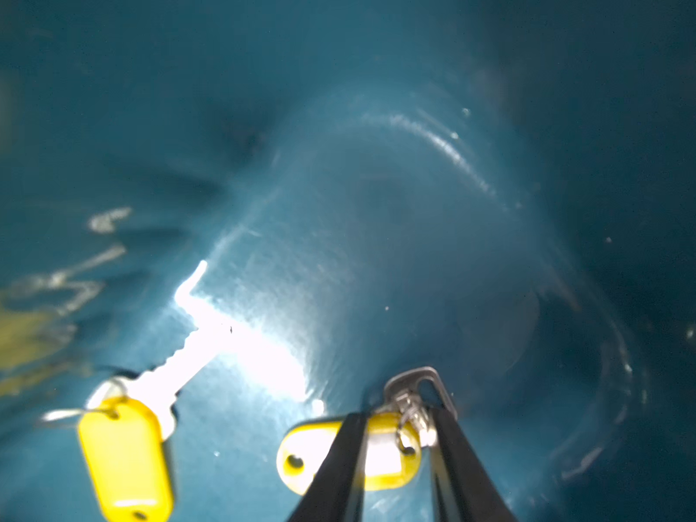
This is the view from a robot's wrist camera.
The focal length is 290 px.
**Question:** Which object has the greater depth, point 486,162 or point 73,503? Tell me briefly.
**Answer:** Point 73,503 is more distant.

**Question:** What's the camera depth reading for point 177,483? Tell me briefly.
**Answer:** About 4.2 inches.

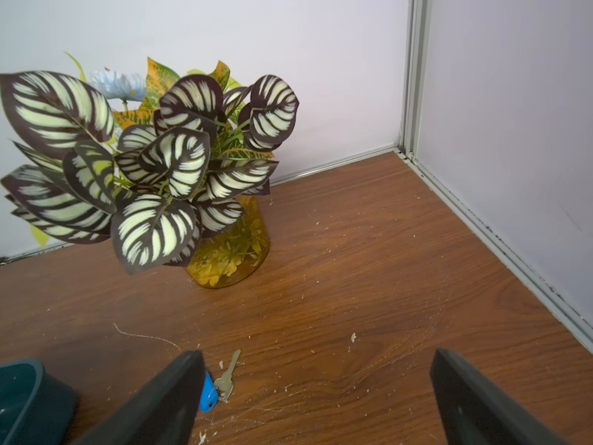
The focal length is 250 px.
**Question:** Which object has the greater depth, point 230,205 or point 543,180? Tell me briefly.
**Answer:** Point 543,180 is more distant.

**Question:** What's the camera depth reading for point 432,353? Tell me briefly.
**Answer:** About 10.6 inches.

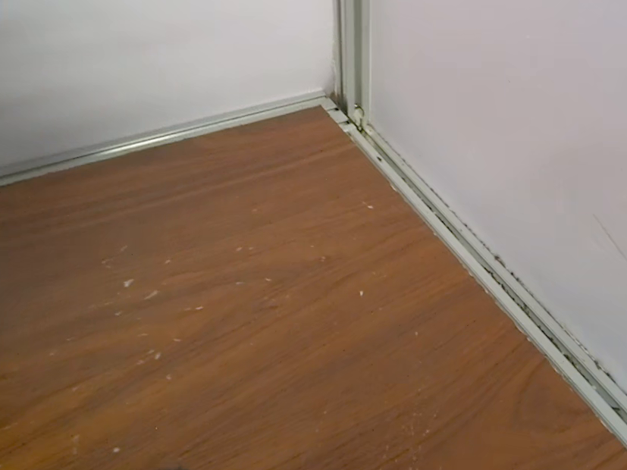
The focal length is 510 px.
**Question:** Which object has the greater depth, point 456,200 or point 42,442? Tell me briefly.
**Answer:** Point 456,200 is more distant.

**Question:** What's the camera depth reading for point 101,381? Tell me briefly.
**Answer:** About 14.1 inches.

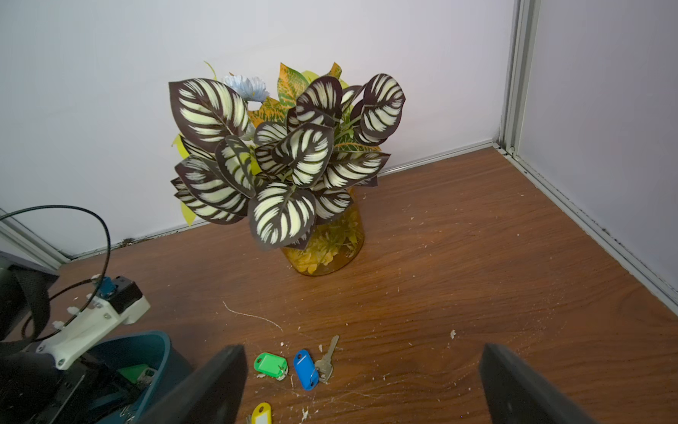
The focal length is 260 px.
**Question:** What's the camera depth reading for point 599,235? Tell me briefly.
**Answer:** About 15.0 inches.

